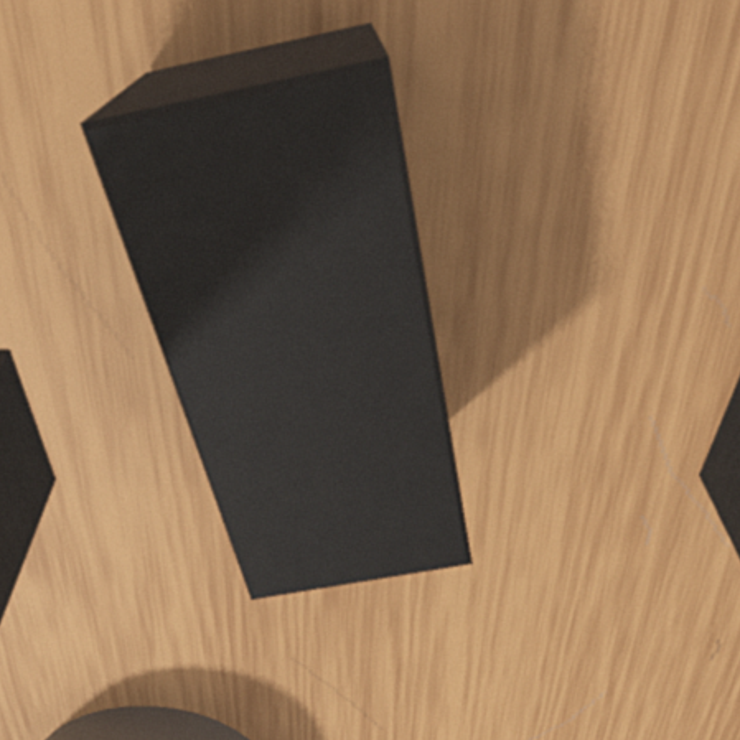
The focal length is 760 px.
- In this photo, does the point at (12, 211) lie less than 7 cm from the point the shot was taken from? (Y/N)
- N.
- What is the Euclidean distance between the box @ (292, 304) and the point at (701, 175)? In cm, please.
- 7.3 cm.
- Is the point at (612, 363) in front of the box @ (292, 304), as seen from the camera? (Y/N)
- N.
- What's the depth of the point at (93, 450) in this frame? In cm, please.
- 14.2 cm.
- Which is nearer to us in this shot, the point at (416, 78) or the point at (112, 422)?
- The point at (416, 78).
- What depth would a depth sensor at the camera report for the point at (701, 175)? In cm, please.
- 12.1 cm.
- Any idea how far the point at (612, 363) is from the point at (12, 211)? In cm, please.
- 10.5 cm.
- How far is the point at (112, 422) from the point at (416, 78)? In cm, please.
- 8.1 cm.
